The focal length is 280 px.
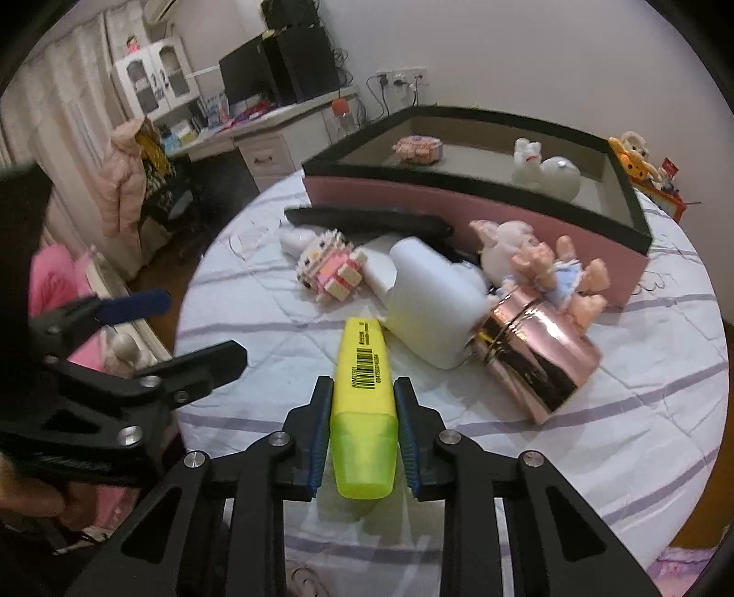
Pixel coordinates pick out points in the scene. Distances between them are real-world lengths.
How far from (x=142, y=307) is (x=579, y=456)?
10.77 inches

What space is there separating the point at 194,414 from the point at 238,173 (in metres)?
1.792

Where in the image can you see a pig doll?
(545, 266)

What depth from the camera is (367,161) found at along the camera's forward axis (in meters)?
0.292

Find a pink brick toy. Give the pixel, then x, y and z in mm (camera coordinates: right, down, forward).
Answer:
(419, 148), at (65, -189, 277)

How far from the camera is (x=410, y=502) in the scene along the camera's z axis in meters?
0.103

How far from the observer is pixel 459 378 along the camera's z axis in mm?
137

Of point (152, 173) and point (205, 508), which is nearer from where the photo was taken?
point (205, 508)

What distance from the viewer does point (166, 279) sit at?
1605mm

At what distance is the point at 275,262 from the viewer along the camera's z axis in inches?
9.06

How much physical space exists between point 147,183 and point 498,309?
1.862 metres

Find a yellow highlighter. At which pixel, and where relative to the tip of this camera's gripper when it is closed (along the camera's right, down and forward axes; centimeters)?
(362, 394), offset (-0.1, -0.6, -2.4)

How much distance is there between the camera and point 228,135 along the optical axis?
3.177 ft

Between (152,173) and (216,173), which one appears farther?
(216,173)

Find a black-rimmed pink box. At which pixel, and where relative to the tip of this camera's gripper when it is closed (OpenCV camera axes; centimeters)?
[482,202], offset (7.6, -10.8, 2.9)

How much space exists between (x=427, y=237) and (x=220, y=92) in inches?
89.03

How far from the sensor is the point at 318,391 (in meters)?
0.105

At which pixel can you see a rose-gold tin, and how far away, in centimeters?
[542, 353], 9.8 centimeters

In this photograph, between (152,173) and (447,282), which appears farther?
(152,173)

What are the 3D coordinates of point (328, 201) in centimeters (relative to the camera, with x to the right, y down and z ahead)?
(-3.0, -10.3, 24.1)

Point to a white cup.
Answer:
[436,302]

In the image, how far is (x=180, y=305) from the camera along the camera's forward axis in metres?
1.375

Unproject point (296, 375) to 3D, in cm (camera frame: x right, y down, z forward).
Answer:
(-3.7, 3.5, 15.8)
